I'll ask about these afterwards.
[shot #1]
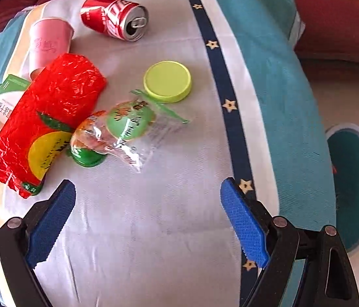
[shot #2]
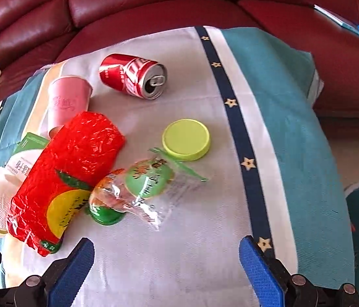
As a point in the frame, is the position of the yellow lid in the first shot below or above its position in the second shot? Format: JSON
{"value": "above"}

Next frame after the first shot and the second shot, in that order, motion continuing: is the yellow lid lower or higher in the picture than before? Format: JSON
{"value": "lower"}

